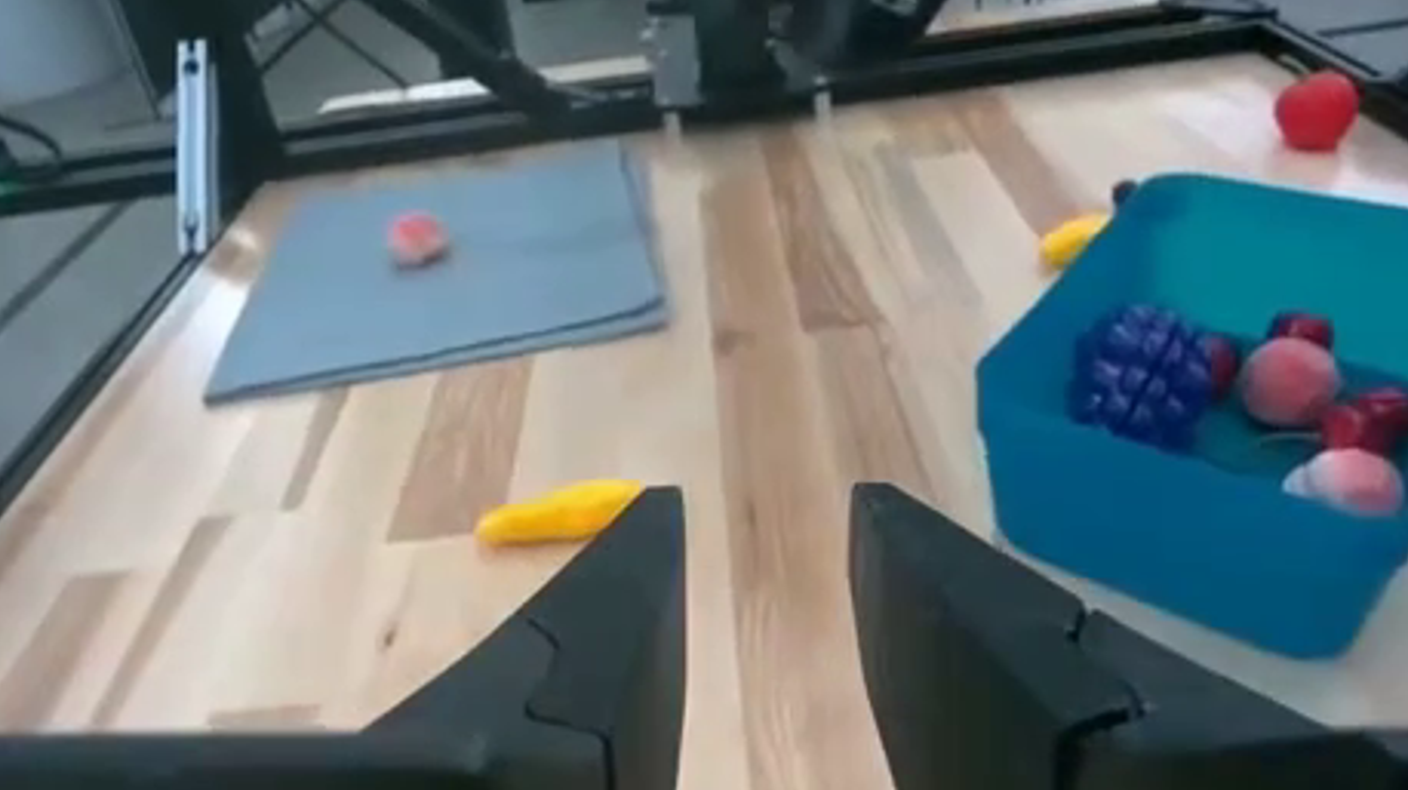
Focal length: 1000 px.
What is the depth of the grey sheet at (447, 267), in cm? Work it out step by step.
Real span ≈ 23.4 cm
Opposite edges: (246, 302), (649, 232)
Span in pixels = sqrt((649 - 246)^2 + (302 - 232)^2) = 409 px
Distance from the camera = focal length * real span / span in pixels = 1000 * 23.4 / 409 = 57.2 cm
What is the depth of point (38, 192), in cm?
74.0
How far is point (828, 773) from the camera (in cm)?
28.6
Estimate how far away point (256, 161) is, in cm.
72.1
